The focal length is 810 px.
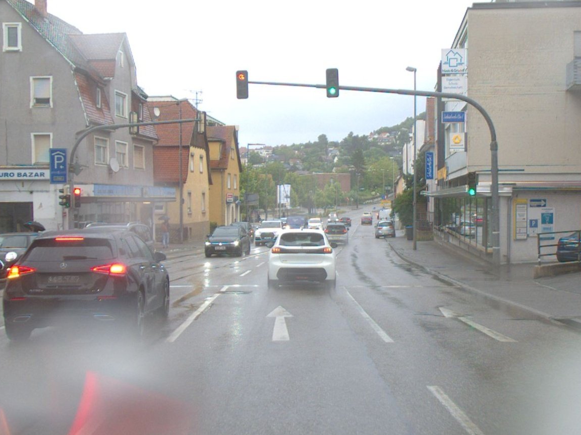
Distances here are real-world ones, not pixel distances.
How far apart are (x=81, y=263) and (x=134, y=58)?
41591 millimetres

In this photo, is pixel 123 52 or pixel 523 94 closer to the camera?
pixel 523 94

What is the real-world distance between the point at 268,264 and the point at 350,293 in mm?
2355

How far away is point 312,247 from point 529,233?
13.0 metres

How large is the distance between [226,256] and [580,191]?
17.5m

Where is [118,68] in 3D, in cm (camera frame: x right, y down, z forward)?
(-1007, -834, 4811)

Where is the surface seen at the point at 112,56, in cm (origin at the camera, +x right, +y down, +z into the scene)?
(-1019, -882, 4720)

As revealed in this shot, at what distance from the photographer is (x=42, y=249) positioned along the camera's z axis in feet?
33.9

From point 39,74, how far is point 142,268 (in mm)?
35306

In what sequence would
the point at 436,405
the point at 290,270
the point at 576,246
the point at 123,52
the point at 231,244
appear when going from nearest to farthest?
the point at 436,405 → the point at 290,270 → the point at 576,246 → the point at 231,244 → the point at 123,52

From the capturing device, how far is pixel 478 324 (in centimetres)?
1260

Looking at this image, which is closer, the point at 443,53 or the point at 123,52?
the point at 443,53

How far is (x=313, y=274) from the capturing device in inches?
743

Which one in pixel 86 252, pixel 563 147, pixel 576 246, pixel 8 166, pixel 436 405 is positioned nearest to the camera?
pixel 436 405

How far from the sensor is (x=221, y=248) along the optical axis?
39990 millimetres

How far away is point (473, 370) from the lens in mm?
8686

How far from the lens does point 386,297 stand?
1765 centimetres

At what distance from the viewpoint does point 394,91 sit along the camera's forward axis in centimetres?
2894

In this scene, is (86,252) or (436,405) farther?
(86,252)

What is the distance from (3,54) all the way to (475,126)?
25052mm

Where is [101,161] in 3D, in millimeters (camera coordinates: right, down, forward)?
(-10555, -2953, 45857)

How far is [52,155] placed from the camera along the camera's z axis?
3628 centimetres

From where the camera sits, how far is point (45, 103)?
156 ft
